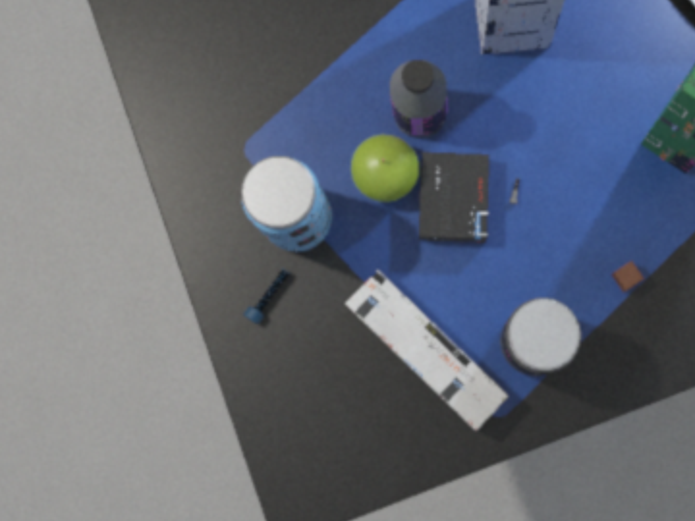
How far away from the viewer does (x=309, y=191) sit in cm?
108.3

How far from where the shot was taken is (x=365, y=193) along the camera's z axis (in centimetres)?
119.3

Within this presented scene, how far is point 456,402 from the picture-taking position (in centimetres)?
116.0

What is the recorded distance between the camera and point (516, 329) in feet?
3.566

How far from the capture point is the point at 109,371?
2.123 m

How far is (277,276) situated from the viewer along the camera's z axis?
3.993 ft

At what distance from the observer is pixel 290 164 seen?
108.8 centimetres

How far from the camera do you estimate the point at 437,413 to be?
119.8 centimetres
